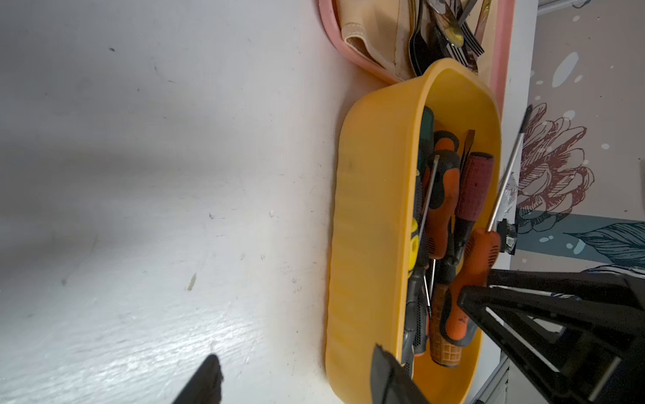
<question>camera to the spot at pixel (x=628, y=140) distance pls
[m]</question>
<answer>0.588</answer>
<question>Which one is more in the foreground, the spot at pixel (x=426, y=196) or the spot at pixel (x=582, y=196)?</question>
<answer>spot at pixel (x=426, y=196)</answer>
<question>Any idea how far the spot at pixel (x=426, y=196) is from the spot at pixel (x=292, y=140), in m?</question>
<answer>0.108</answer>
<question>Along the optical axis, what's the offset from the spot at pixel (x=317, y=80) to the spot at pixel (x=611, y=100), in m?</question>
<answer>0.414</answer>
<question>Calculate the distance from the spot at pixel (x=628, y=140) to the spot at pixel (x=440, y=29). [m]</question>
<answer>0.556</answer>
